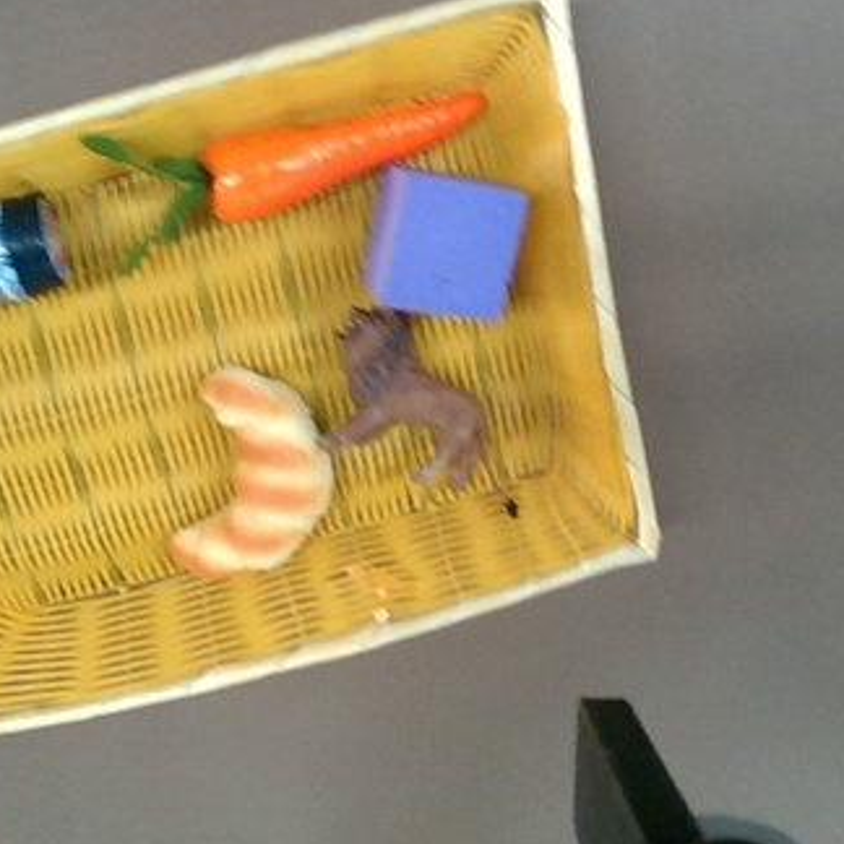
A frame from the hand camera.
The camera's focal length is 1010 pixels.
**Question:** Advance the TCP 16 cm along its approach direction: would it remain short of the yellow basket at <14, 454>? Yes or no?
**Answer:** Yes.

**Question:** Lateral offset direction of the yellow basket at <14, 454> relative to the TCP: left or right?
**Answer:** That's left.

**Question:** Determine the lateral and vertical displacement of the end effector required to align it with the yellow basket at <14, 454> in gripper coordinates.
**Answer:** Shift 16.4 cm to the left and 3.4 cm down.

